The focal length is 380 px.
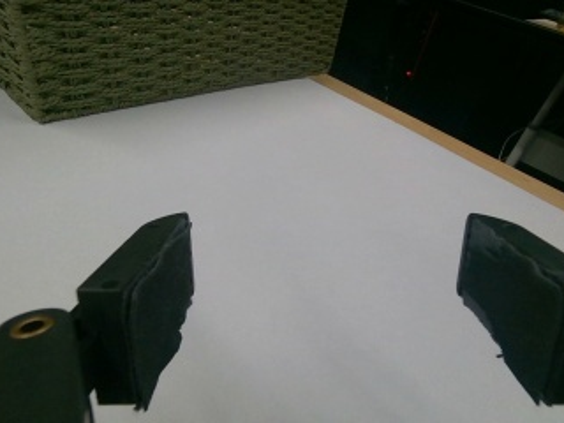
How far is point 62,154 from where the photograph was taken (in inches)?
10.91

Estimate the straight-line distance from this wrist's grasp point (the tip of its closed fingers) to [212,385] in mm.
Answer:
99

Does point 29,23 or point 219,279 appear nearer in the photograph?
point 219,279

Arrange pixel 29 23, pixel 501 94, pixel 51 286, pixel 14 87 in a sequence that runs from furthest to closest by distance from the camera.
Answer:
1. pixel 501 94
2. pixel 14 87
3. pixel 29 23
4. pixel 51 286

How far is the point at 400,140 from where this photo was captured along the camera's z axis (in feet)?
1.360

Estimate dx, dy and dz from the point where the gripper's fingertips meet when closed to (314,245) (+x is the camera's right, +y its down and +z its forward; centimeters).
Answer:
(0.9, 1.6, 14.0)

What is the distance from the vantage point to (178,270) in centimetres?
8.7

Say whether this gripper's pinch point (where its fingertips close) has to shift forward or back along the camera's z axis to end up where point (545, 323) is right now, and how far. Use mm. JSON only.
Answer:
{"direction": "back", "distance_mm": 44}

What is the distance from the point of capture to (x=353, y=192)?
1.021ft

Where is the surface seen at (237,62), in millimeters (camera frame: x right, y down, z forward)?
(-48, -160, 412)

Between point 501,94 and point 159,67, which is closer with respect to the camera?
point 159,67

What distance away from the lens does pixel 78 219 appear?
230 millimetres

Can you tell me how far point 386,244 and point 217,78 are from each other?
0.256 m

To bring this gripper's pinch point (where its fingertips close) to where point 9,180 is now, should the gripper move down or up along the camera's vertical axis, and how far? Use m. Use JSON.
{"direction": "up", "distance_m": 0.026}

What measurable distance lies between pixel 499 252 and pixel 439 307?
0.534 feet

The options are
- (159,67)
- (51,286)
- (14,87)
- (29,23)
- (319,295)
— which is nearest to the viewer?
(51,286)

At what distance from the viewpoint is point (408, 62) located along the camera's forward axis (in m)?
1.920

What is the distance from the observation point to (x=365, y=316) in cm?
21.4

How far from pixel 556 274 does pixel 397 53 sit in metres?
1.997

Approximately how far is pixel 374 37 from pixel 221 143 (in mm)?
1631

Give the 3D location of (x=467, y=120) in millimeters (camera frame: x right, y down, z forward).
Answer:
(839, -409, 1694)

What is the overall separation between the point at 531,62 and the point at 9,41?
1703 mm

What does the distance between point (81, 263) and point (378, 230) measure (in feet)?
0.629

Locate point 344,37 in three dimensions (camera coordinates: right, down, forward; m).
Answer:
(0.297, -0.820, 1.797)

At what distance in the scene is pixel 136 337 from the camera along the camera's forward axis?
0.223ft

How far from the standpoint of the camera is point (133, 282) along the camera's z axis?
6.8 cm

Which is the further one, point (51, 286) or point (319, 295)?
point (319, 295)
